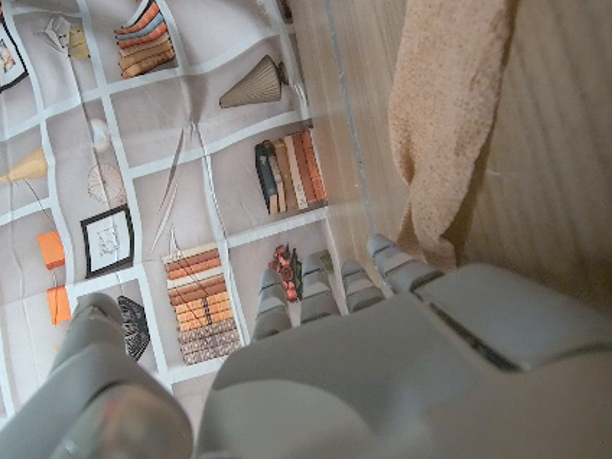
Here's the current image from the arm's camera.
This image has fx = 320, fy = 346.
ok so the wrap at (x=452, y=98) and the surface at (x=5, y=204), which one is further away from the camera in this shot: The surface at (x=5, y=204).
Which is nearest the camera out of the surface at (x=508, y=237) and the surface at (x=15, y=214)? The surface at (x=508, y=237).
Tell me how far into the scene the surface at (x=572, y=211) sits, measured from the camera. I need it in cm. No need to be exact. 10 cm.
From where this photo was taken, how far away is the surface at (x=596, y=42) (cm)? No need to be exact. 8 cm.
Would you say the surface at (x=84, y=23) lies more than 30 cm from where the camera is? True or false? True.
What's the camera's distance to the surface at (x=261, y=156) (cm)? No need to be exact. 57 cm.
